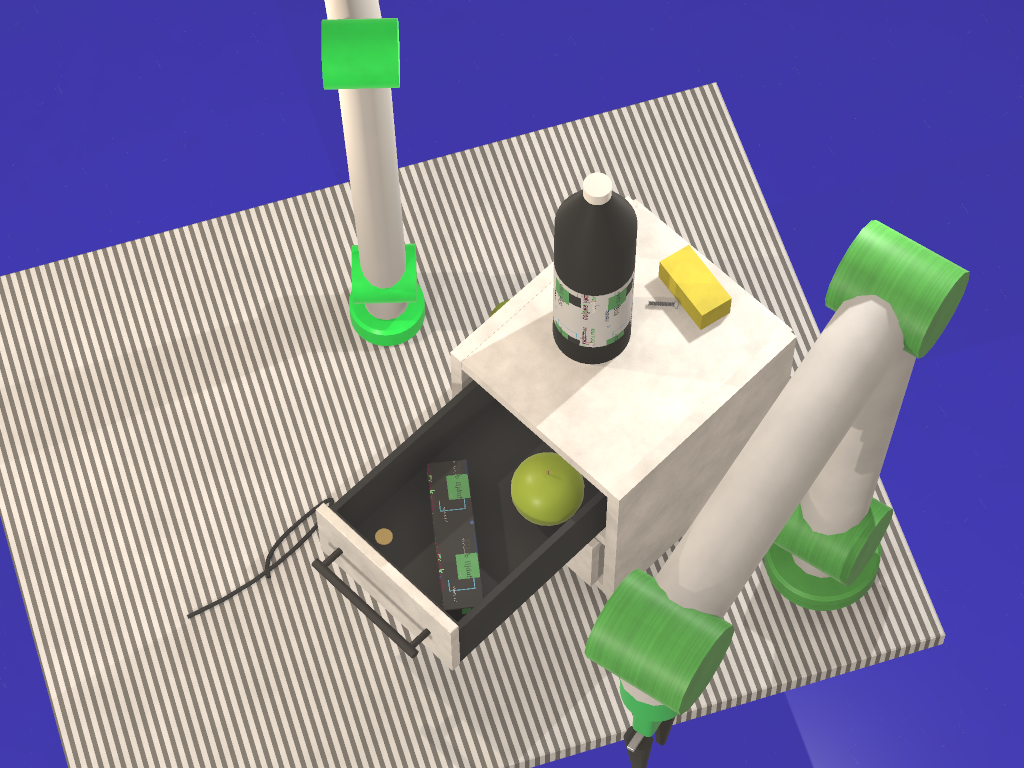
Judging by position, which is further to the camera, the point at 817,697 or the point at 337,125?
the point at 337,125

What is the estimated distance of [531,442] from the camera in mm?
3652

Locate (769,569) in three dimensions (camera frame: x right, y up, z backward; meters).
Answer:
(0.299, -0.216, -3.711)

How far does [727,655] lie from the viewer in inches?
145.10

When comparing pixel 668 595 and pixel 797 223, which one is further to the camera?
pixel 797 223

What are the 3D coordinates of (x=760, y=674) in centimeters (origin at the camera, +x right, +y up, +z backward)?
(28.6, -33.4, -367.4)

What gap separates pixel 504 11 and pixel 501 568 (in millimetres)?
1571

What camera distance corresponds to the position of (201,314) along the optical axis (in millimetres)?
3898

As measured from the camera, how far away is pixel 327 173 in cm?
480.3

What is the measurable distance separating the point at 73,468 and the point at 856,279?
1.056m

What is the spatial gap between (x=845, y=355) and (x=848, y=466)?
0.295 meters

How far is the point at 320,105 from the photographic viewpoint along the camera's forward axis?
4.860 m

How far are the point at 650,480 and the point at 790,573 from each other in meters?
0.271

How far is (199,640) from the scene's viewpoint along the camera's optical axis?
3696 millimetres

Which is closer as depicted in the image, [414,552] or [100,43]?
[414,552]

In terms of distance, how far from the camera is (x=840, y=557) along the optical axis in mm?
3603

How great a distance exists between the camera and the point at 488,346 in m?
3.571
